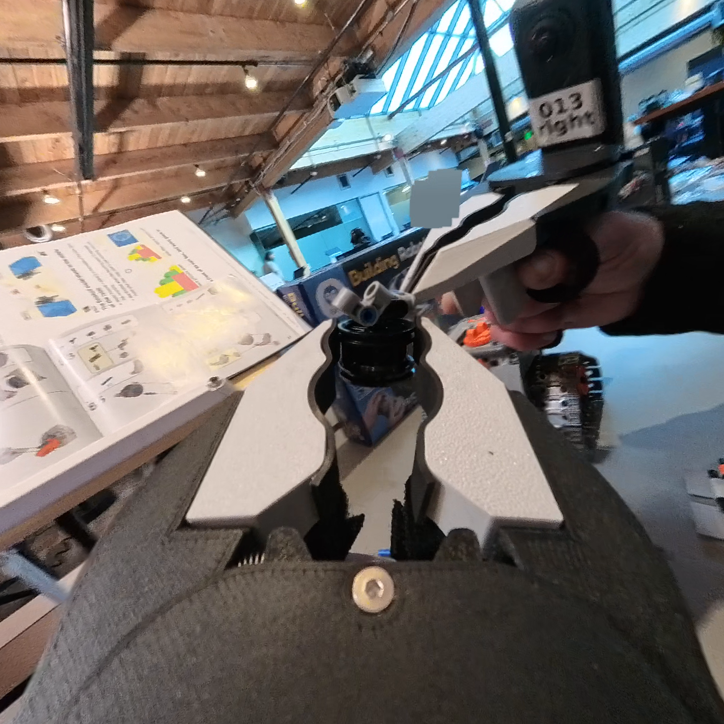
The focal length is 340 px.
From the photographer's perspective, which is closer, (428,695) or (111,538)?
(428,695)

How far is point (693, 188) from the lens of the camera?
1347mm

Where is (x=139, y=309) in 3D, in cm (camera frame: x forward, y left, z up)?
(34.8, 22.2, 5.3)

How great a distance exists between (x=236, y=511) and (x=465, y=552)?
0.042 meters

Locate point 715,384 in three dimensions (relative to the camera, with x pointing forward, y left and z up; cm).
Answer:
(28.9, -32.0, -2.0)

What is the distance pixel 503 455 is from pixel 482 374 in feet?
0.098

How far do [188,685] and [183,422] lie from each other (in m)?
0.270

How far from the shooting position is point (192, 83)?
3.960 m

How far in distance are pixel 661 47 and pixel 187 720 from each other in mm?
7283

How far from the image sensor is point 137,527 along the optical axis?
6.3cm

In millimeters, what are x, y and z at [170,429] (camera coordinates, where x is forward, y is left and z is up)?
(278, 152, -54)

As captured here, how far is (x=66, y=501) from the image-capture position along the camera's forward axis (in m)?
0.245

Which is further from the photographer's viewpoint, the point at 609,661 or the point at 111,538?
the point at 111,538

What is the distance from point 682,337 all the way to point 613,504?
44.6cm

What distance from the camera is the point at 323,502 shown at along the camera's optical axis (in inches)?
2.93

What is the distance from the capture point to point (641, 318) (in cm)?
23.6

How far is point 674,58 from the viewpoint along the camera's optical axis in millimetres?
4242

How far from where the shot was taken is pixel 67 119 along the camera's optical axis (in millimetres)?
3506

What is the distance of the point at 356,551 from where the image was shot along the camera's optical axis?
295 mm
